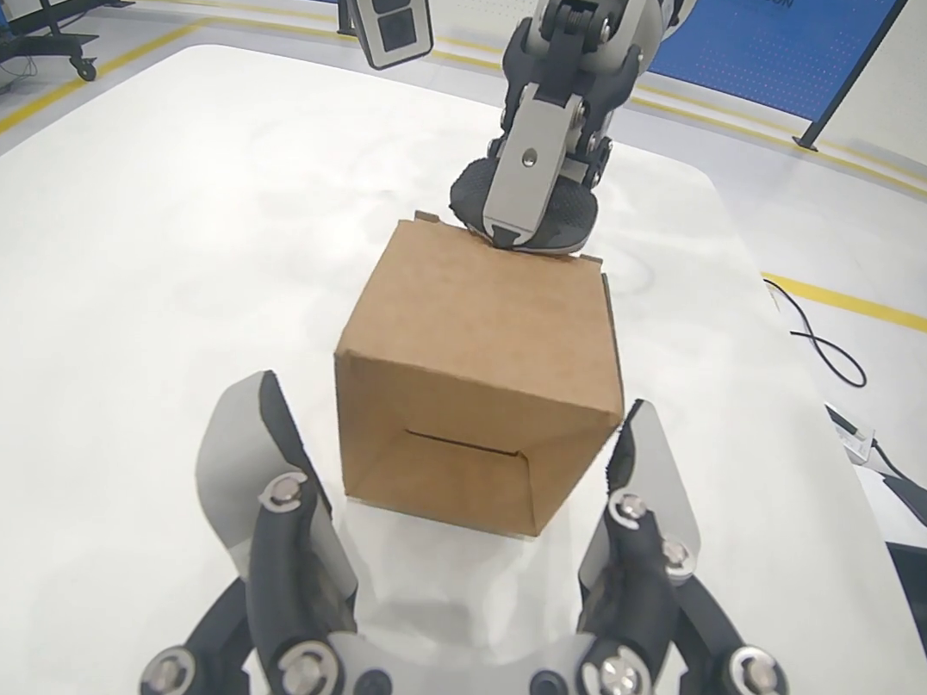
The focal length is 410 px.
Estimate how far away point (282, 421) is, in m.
0.10
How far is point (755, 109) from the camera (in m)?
2.47
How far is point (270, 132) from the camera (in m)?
0.33
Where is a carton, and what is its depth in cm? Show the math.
Pixel: (476, 343)
Edges: (338, 343), (622, 419)
Size in pixels = sqrt((622 - 338)**2 + (419 - 343)**2) = 294 px
True size ~ 7.8 cm
Depth = focal length * true size / size in pixels = 410 * 7.8 / 294 = 10.9 cm
